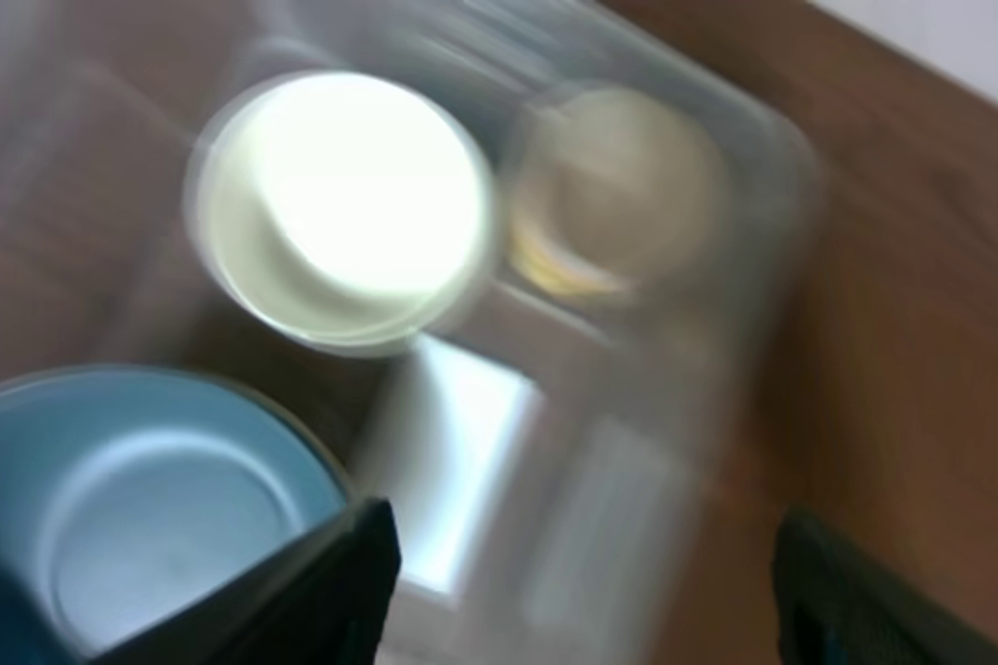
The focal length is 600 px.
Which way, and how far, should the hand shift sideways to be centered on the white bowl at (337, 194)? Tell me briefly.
Estimate: 0.112m to the left.
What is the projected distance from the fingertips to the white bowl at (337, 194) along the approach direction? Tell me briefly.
0.204m ahead.
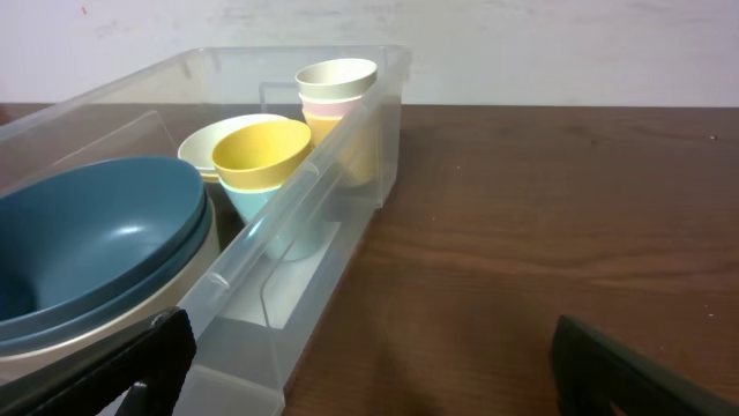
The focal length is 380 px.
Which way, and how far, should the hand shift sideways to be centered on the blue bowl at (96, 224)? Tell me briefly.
Estimate: 0.225m to the left.
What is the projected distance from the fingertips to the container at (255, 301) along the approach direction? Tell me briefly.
0.063m ahead.
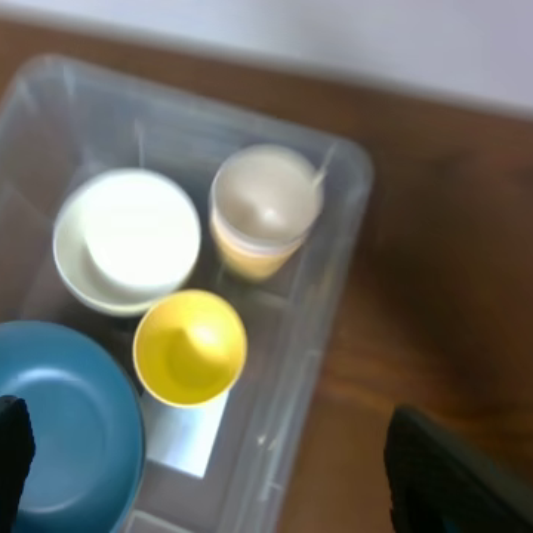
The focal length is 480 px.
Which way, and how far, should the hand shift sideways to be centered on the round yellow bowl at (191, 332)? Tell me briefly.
Estimate: 0.008m to the left.
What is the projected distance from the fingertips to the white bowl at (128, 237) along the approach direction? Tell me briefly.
0.310m ahead.
